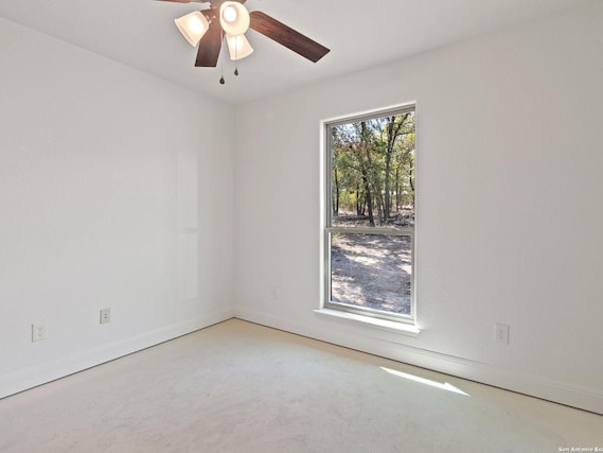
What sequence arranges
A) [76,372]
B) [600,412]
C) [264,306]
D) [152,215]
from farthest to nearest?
1. [264,306]
2. [152,215]
3. [76,372]
4. [600,412]

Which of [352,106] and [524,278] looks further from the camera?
[352,106]

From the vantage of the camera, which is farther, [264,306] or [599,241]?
[264,306]

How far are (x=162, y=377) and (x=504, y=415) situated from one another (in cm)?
228

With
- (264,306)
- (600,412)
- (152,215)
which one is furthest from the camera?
(264,306)

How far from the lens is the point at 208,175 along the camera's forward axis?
3.42 m

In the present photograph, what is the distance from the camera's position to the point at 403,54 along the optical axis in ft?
8.02

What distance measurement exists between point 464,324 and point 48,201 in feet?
10.3

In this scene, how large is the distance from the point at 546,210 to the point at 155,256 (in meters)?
3.10

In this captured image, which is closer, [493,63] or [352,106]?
[493,63]

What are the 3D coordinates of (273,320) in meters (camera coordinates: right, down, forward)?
(-0.29, 1.00, 3.37)

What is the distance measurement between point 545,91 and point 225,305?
3419mm

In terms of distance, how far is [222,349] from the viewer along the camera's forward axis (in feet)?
9.25

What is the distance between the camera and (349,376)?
2334mm

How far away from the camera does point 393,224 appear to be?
2714mm

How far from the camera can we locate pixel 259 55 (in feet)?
8.21

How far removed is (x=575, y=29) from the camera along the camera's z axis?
1.87 m

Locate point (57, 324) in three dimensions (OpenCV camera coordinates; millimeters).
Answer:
(-1761, 706, 2344)

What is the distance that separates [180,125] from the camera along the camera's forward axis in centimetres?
314

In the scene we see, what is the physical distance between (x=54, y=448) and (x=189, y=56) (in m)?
2.67

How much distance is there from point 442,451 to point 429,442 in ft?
0.24

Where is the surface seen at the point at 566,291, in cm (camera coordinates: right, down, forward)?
(166, 40, 193)

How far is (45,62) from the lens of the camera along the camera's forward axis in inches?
89.6
